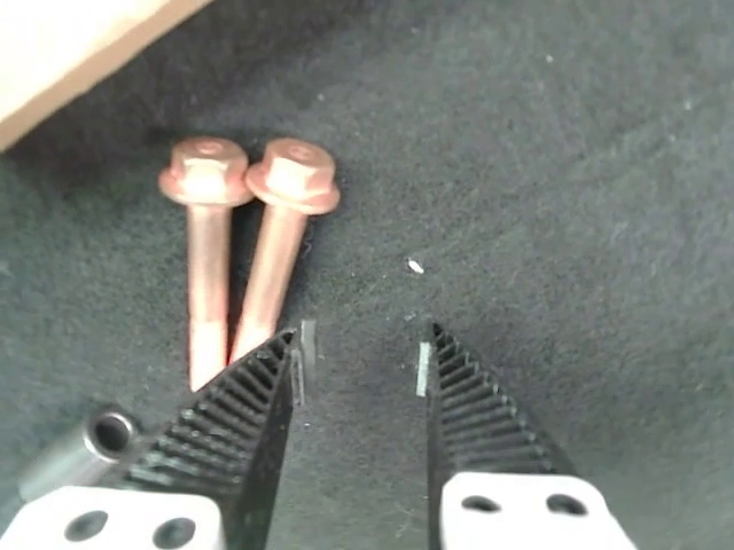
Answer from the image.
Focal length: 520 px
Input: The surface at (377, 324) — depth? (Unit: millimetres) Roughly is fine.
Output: 153
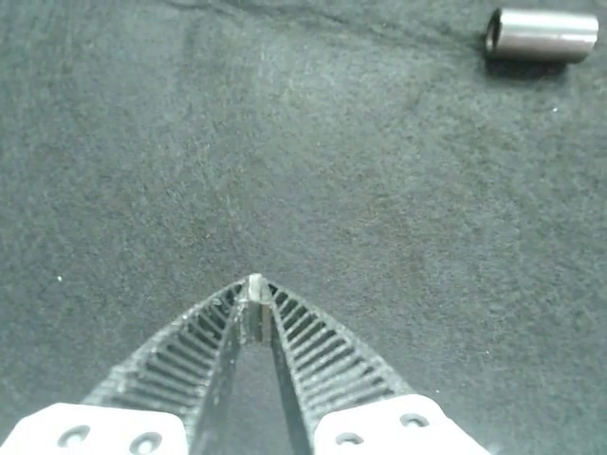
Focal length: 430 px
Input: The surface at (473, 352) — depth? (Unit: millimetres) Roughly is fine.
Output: 157
